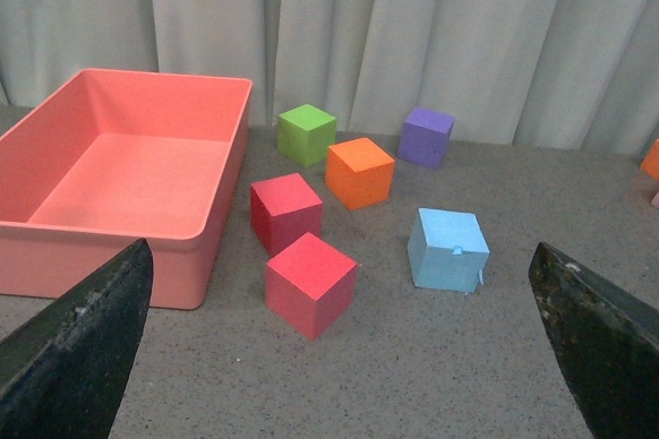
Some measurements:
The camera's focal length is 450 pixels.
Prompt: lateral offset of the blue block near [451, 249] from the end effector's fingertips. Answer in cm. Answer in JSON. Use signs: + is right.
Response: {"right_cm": 14}

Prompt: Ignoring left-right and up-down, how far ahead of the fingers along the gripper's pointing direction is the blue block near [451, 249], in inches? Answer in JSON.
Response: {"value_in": 10}

